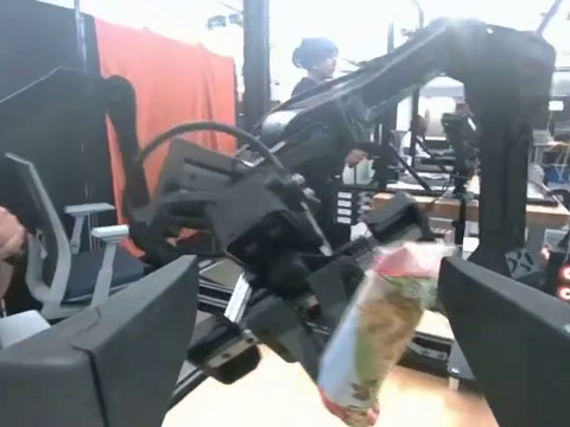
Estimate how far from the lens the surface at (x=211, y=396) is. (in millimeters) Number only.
484
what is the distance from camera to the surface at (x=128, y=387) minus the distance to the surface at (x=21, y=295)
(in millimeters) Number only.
-1673
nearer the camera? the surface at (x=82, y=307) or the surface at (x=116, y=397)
surface at (x=116, y=397)
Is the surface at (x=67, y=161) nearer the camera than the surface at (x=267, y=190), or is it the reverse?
surface at (x=267, y=190)
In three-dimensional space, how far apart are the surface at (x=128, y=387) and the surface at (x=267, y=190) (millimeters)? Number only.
178
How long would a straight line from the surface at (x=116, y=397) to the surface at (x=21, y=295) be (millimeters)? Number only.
2072
